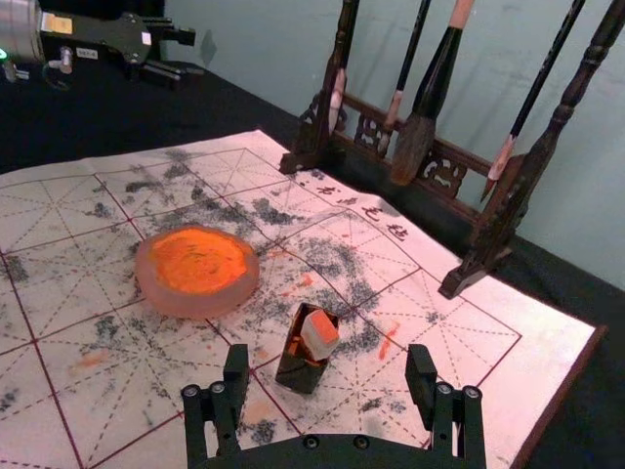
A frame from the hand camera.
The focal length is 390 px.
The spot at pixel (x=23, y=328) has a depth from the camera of 24.8 centimeters.
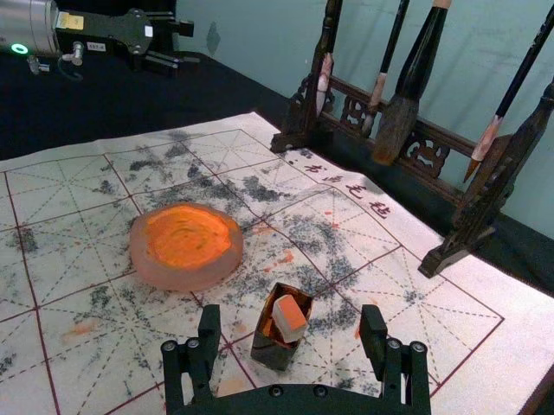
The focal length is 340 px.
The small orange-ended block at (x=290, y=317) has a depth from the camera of 16.9 centimeters.
